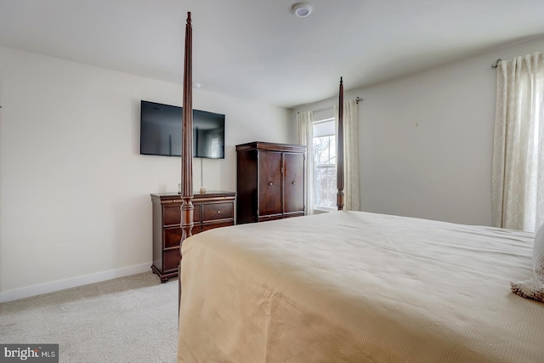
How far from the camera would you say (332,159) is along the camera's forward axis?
4.35 metres

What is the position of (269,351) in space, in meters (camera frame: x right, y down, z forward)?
(-0.01, 0.60, 0.88)

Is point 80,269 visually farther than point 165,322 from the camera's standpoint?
Yes

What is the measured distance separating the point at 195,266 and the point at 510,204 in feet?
10.0

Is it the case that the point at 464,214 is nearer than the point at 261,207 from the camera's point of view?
Yes

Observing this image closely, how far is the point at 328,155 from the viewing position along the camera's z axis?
4.42 metres

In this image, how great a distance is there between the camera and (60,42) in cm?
240

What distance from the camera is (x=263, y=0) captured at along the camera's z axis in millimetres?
1845

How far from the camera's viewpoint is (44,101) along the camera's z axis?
2.68 meters

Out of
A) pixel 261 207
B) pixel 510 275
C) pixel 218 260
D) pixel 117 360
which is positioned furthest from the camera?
pixel 261 207

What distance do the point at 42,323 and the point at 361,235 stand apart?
2.69m

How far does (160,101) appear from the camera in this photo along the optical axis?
3418 millimetres

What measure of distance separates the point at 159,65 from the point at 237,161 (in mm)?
1817

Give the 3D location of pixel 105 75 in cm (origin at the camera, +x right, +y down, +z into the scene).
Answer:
(-203, -130, 302)

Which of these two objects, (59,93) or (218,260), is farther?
(59,93)

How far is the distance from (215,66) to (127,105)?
1.26 meters

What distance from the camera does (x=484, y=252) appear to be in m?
1.14

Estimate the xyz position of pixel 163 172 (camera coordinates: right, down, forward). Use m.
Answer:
(-1.52, -0.13, 3.47)

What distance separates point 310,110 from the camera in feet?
15.1

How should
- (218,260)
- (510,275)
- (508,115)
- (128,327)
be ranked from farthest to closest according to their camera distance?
(508,115), (128,327), (218,260), (510,275)

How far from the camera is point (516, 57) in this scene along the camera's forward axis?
250cm

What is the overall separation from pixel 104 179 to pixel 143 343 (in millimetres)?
2033

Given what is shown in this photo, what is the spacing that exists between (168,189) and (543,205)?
4214mm
